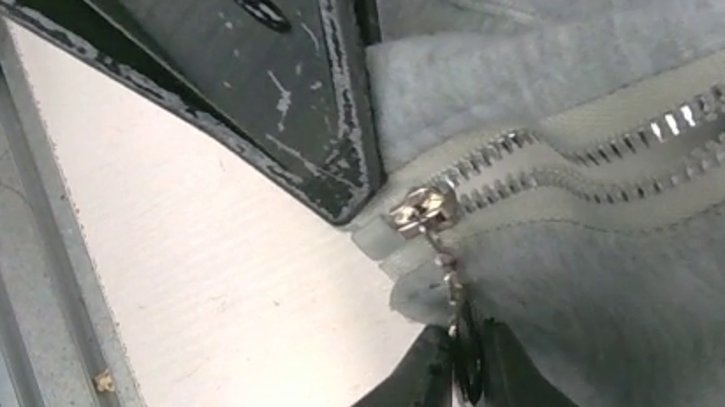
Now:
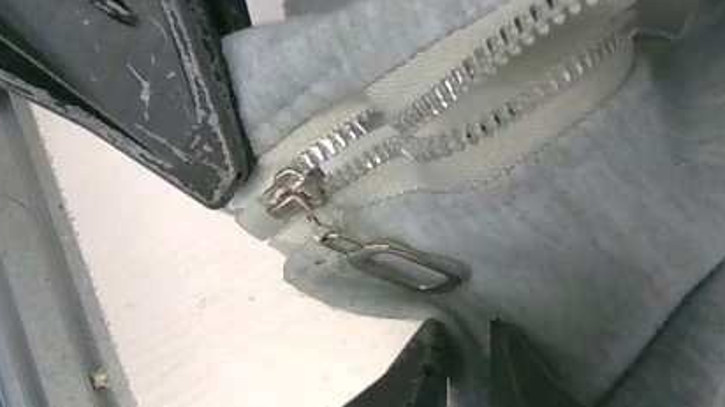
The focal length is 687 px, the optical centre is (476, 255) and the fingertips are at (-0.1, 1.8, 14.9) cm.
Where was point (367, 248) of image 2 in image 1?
[486, 272]
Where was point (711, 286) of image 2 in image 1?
out of view
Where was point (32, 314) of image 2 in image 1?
[28, 311]
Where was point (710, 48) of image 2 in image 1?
out of view
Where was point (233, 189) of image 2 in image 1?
[361, 206]
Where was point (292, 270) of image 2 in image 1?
[403, 294]
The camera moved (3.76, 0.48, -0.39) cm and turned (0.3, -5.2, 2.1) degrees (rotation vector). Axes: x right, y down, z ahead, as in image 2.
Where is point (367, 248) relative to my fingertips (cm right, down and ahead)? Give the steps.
Same point in image 1: (486, 272)
Lens distortion: small
Without the rotation = (486, 272) rotated by (-0.3, 5.2, -2.1) degrees = (549, 274)
Parallax in x = 549 − 367 = 182 px
Pixels from centre = 549 − 476 = 73 px
Depth = (focal length × move right − pixels from centre × move ahead) / parallax = (687 × 3.76 − 73 × (-0.39)) / 182 = (2583.12 − (-28.47)) / 182 = 2611.59 / 182 = 14.3 cm
Right of the camera = (x − centre x) × depth / focal length = (367 − 476) × 14.3 / 687 = -2.3 cm
Down from the camera = (y − centre y) × depth / focal length = (248 − 255) × 14.3 / 687 = -0.1 cm
From the fingertips = (right, down, depth) − fingertips = (-2.3, -0.1, 14.3) − (-0.1, 1.8, 14.9) = (-2.2, -1.9, -0.6) cm
Is that point where the fingertips would close? maybe
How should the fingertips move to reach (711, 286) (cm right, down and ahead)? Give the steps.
Same point in image 1: out of view, so can't triangulate
Depth by eye ≈ 13.5 cm
Right of the camera = (x − centre x) × depth / focal length = (711 − 476) × 13.5 / 687 = 4.6 cm
Down from the camera = (y − centre y) × depth / focal length = (286 − 255) × 13.5 / 687 = 0.6 cm
From the fingertips = (right, down, depth) − fingertips = (4.6, 0.6, 13.5) − (-0.1, 1.8, 14.9) = (4.7, -1.2, -1.4) cm
Is that point where the fingertips would close? no
